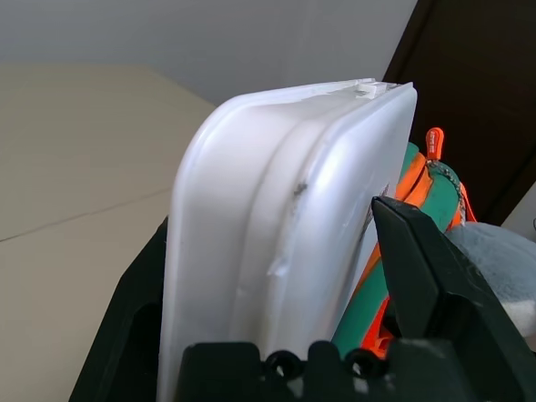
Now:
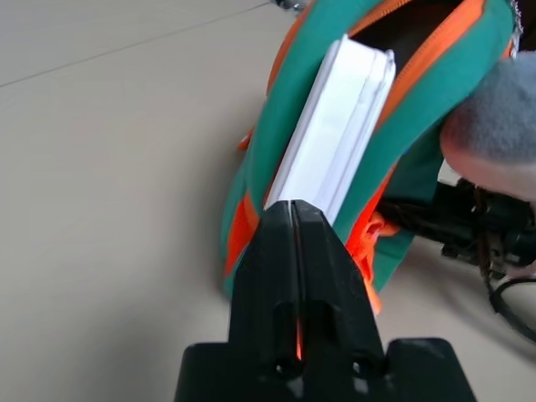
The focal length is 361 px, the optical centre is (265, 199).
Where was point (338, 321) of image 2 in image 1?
on the gripper
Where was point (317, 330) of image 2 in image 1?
on the gripper
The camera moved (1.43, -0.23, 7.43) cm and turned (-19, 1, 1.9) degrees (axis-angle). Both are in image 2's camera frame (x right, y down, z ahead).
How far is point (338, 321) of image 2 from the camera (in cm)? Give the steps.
In image 1: it moves with the camera, so can't triangulate
Estimated depth ≈ 7.0 cm
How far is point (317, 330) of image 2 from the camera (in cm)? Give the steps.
In image 1: it moves with the camera, so can't triangulate
Estimated depth ≈ 7.3 cm
